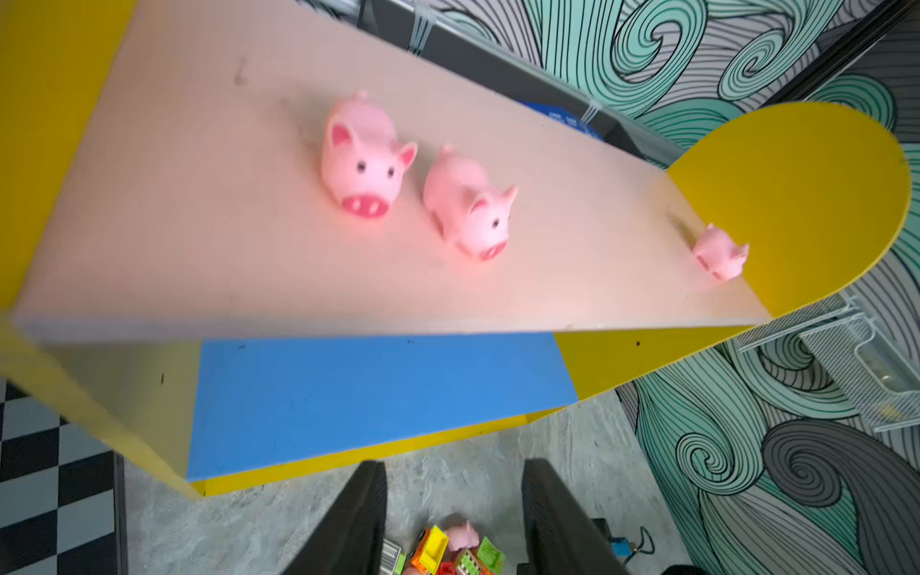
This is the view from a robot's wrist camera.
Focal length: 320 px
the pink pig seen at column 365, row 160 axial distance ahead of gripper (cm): 6
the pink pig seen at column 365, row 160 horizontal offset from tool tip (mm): 31 left
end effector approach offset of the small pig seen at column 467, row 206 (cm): 7
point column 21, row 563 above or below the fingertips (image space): below
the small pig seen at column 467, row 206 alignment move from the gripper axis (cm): 1 right and 6 up
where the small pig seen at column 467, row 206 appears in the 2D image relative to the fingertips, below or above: above
